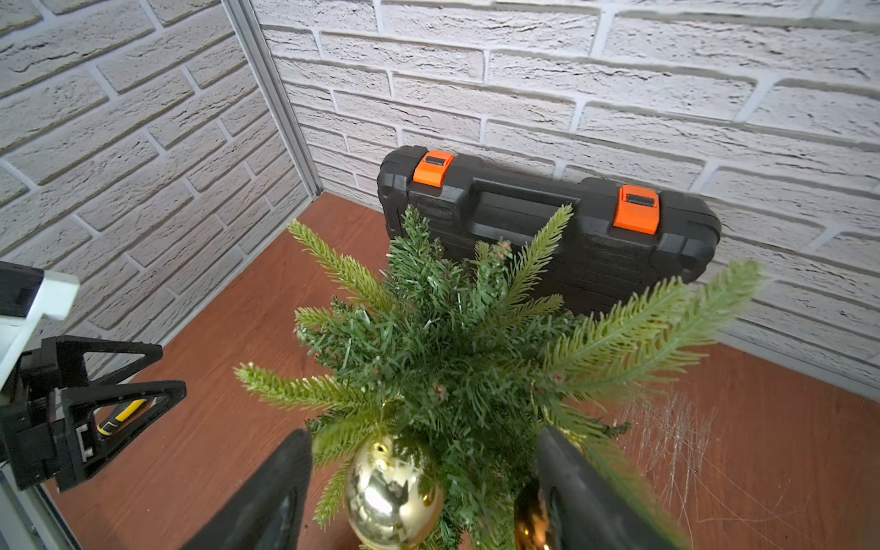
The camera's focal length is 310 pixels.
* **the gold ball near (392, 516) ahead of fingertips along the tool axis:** 1.1 in
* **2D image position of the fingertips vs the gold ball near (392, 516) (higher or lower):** higher
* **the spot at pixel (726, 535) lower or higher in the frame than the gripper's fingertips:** lower
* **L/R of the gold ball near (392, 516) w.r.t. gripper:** left
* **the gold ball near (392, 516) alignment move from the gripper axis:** 0.7 in left and 3.6 in down
